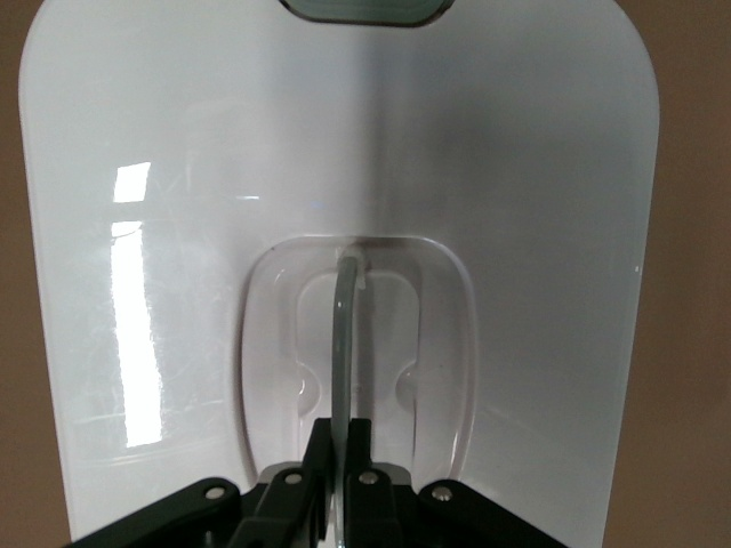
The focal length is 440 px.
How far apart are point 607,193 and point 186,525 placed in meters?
0.216

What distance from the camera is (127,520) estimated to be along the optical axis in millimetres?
99

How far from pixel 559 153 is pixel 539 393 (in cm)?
12.0

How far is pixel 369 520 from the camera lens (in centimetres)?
9.5

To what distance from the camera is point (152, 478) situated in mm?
215

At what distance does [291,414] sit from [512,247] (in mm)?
133

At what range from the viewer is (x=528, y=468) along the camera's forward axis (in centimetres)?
23.5

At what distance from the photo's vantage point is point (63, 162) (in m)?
0.186

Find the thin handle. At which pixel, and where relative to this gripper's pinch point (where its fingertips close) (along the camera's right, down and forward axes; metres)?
[345, 332], offset (0.001, -0.041, 0.013)

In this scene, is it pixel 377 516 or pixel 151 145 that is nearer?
pixel 377 516

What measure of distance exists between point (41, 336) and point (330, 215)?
0.497ft

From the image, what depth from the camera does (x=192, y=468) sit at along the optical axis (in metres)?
0.215

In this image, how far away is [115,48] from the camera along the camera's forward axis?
18.0 centimetres

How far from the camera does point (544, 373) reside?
0.743 feet

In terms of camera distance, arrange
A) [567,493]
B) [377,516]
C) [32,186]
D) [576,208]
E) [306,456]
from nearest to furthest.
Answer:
1. [377,516]
2. [306,456]
3. [32,186]
4. [576,208]
5. [567,493]

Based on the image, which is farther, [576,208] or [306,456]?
[576,208]

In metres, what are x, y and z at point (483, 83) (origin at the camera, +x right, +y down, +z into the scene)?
(0.051, -0.087, 0.196)

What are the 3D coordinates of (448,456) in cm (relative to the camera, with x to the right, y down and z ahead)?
(4.1, 9.2, 22.8)
